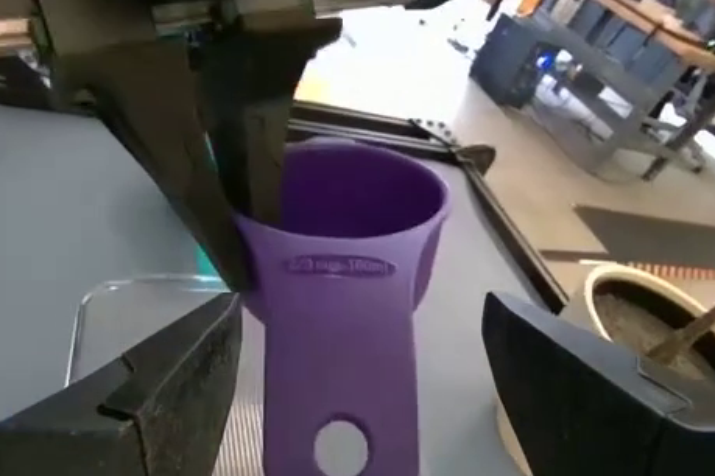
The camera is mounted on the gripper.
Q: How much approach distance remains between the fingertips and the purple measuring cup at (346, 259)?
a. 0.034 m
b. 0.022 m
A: a
